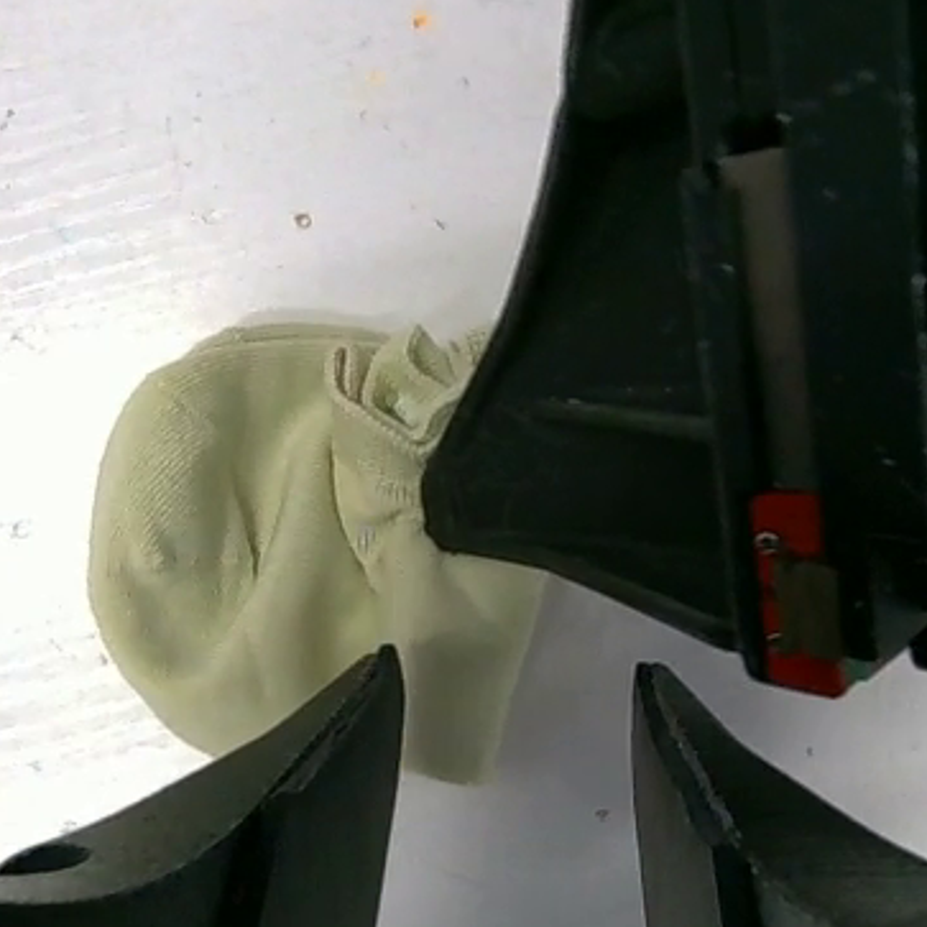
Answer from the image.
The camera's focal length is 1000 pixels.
Prompt: Estimate the distance from the fingertips to the short cream fabric sock. Answer in centimeters. Return JSON.
Response: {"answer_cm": 5.6}

